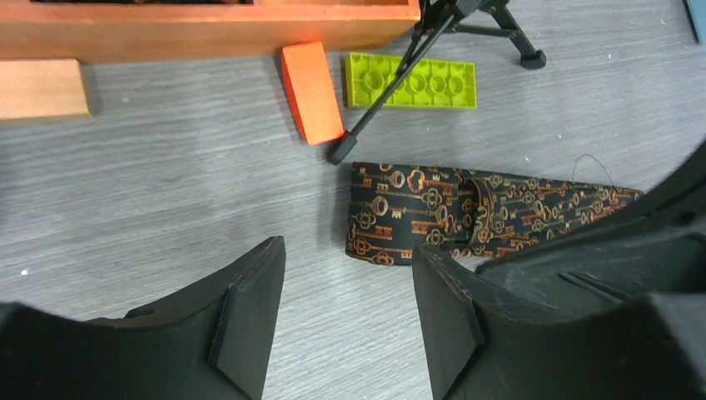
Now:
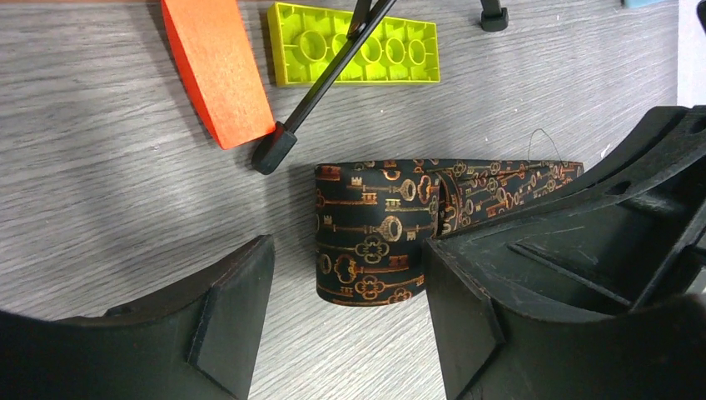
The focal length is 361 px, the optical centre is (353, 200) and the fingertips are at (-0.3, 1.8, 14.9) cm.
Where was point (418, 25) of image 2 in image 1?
[459, 65]
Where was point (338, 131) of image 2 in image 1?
[391, 141]
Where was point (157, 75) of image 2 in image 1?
[274, 98]
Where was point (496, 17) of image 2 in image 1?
[532, 58]
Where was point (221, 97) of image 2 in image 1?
[310, 111]
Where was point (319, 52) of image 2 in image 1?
[378, 84]
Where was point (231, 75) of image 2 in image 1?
[318, 98]
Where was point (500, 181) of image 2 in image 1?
[538, 195]
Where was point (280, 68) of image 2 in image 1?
[350, 95]
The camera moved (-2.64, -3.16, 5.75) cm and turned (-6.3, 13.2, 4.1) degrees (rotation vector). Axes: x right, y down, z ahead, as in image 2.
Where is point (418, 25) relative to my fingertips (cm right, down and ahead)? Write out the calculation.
Same point in image 1: (459, 65)
Lens distortion: small
Corrected for the turn = (459, 65) rotated by (6.3, -13.2, -4.1) degrees = (365, 19)
Disparity in x = 365 - 418 = -53 px
Pixels from centre = 365 - 353 = 12 px
Depth = (focal length × move right - pixels from centre × move ahead) / disparity = (361 × (-2.64) - 12 × 5.75) / (-53) = (-953.04 - 69) / (-53) = -1022.04 / (-53) = 19.3 cm
Right of the camera = (x - centre x) × depth / focal length = (418 - 353) × 19.3 / 361 = 3.5 cm
Down from the camera = (y - centre y) × depth / focal length = (25 - 200) × 19.3 / 361 = -9.4 cm
Offset = (right, down, depth) - fingertips = (3.5, -9.4, 19.3) - (-0.3, 1.8, 14.9) = (3.8, -11.2, 4.4) cm
Between the fingers? no
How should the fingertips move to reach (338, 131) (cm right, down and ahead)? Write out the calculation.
Same point in image 1: (391, 141)
Lens distortion: small
Corrected for the turn = (391, 141) rotated by (6.3, -13.2, -4.1) degrees = (301, 99)
Disparity in x = 301 - 338 = -37 px
Pixels from centre = 301 - 353 = -52 px
Depth = (focal length × move right - pixels from centre × move ahead) / disparity = (361 × (-2.64) - (-52) × 5.75) / (-37) = (-953.04 - (-299)) / (-37) = -654.04 / (-37) = 17.7 cm
Right of the camera = (x - centre x) × depth / focal length = (338 - 353) × 17.7 / 361 = -0.7 cm
Down from the camera = (y - centre y) × depth / focal length = (131 - 200) × 17.7 / 361 = -3.4 cm
Offset = (right, down, depth) - fingertips = (-0.7, -3.4, 17.7) - (-0.3, 1.8, 14.9) = (-0.4, -5.2, 2.8) cm
Between the fingers? no
